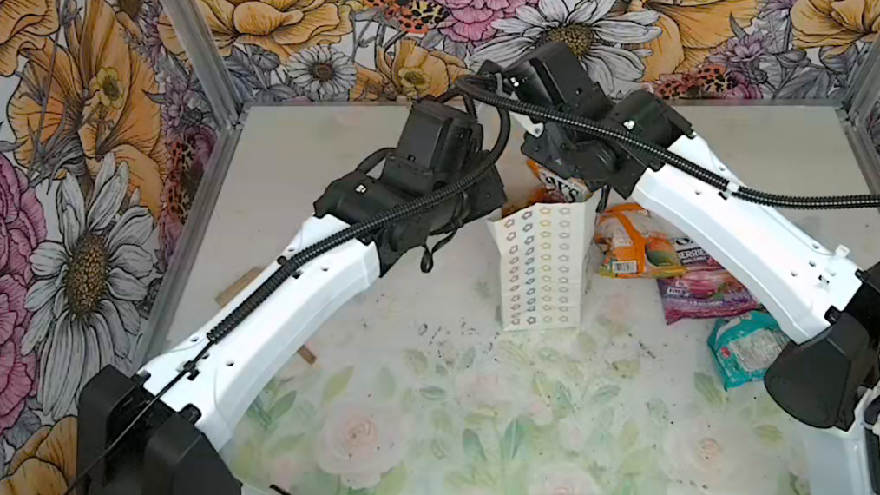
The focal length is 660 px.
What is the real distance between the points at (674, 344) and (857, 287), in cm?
47.0
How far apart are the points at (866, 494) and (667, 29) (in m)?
0.768
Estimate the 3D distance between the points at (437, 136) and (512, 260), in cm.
26.6
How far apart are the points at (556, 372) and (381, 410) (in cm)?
24.1
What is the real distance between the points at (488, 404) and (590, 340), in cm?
16.9
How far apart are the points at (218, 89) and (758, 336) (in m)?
1.000
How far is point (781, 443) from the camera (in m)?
0.852
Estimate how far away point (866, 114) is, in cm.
126.2
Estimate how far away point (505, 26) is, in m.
1.136
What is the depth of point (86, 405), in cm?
42.2
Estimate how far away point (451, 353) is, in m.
0.926
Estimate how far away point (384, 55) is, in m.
1.187
